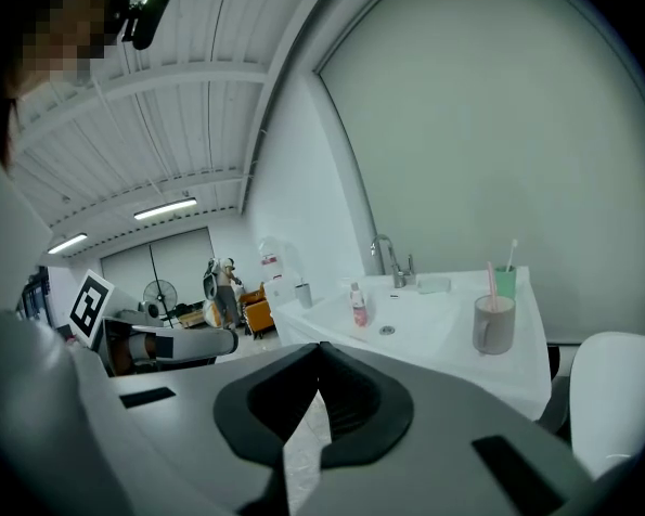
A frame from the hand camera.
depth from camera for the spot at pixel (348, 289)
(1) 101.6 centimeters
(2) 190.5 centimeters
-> 1
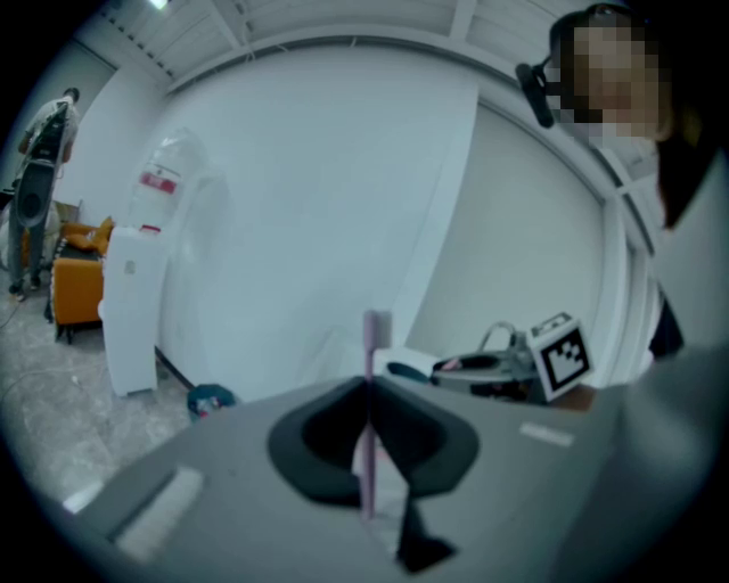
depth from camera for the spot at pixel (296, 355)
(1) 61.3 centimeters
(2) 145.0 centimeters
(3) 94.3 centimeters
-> 1
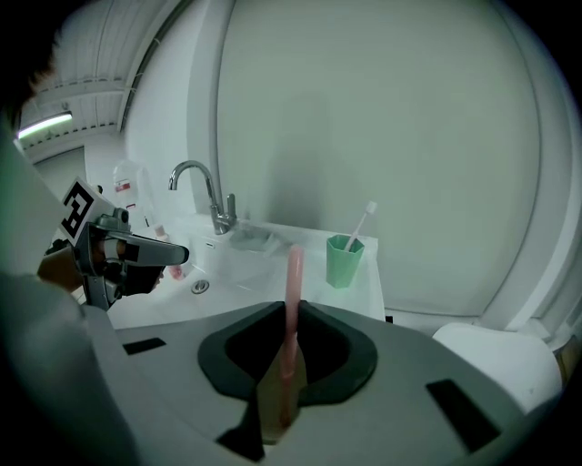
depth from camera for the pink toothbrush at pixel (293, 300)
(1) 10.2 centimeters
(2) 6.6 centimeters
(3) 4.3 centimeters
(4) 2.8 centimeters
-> 1
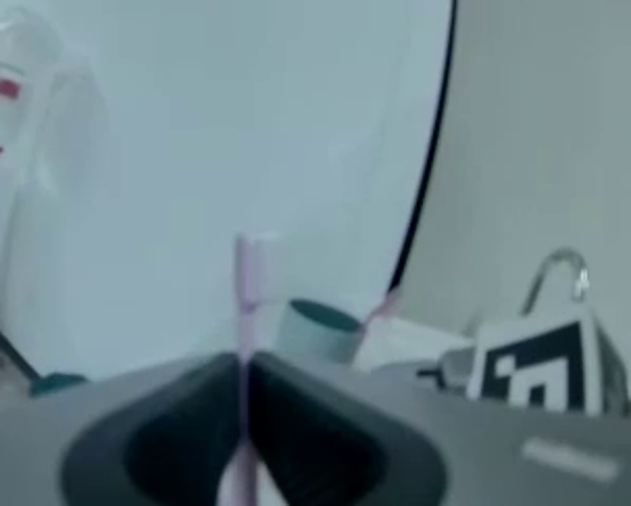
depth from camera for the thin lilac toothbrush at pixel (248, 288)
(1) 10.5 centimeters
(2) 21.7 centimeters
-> 1
